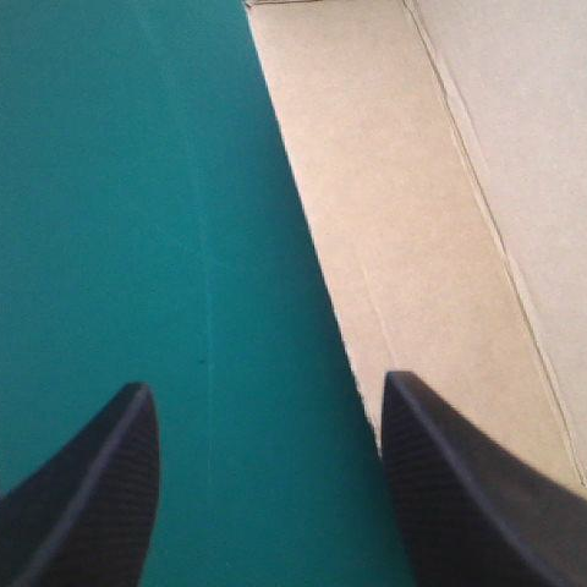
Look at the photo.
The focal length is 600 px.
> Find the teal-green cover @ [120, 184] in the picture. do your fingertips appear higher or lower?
lower
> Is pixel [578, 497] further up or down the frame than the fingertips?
down
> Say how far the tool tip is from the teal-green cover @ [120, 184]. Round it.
33 cm
